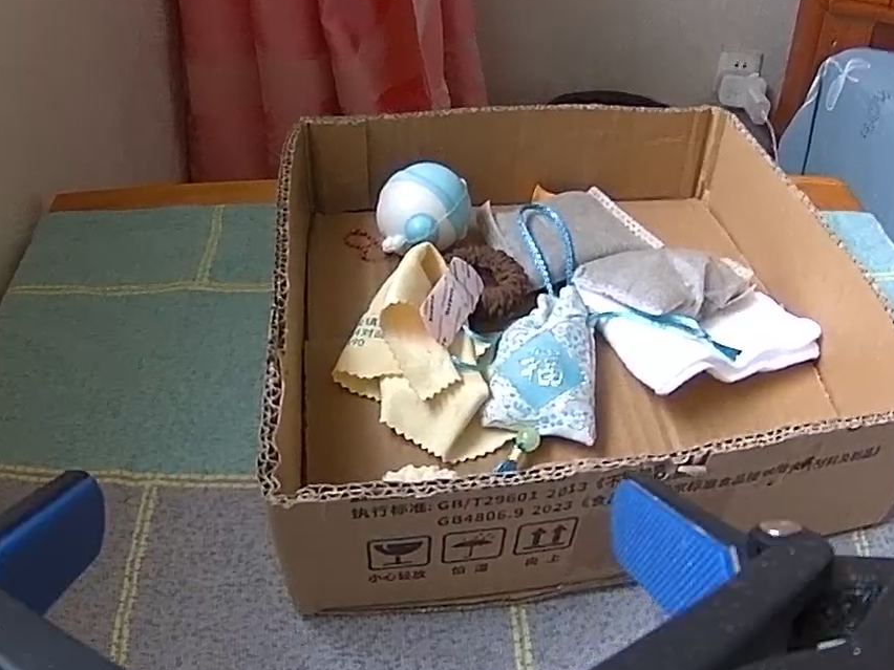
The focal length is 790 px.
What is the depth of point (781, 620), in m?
0.073
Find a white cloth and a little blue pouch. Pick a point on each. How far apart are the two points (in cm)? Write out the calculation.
White cloth: at (772, 340), depth ≈ 31.4 cm
Little blue pouch: at (545, 353), depth ≈ 31.0 cm
Difference across the image ≈ 11.0 cm
Depth difference = 31.4 - 31.0 = 0.4 cm
Straight-line distance = √(difference across the image² + depth difference²) = √(11.0² + 0.4²) = 11.0 cm
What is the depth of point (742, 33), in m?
1.179
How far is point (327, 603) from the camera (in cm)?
25.9
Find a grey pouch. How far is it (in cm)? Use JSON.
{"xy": [690, 283], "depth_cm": 33.0}
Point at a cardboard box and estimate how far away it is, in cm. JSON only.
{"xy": [818, 444], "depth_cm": 22.2}
